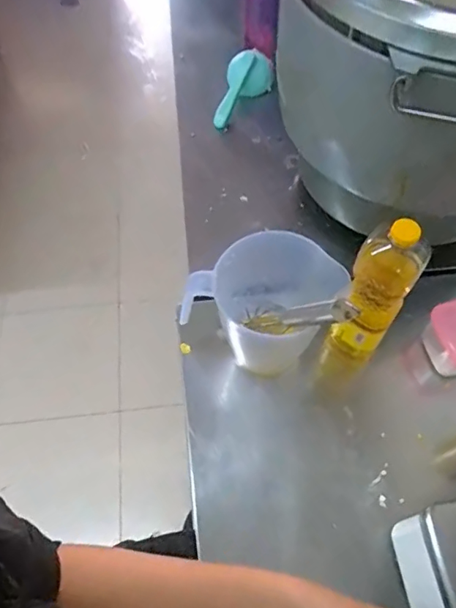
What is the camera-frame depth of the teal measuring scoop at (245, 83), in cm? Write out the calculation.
Edges: (246, 49), (223, 130)
True span across the line of sight ≈ 18.1 cm
Span in the image = √((246 − 223)² + (130 − 49)²) = 84 px
Focal length ≈ 510 px
Distance from the camera = focal length × true span / span in the image = 510 × 18.1 / 84 = 109.9 cm
